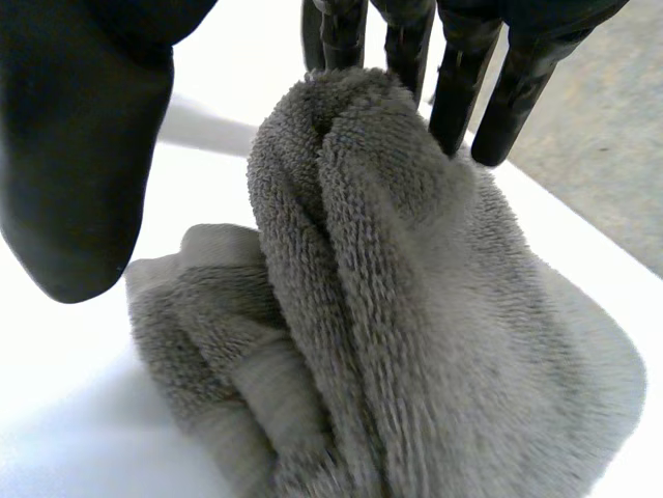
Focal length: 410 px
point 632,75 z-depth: 61.0 centimeters.
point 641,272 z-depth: 57.1 centimeters.
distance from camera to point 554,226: 57.4 centimeters.
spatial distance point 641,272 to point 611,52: 34.4 centimeters.
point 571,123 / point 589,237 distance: 20.6 centimeters.
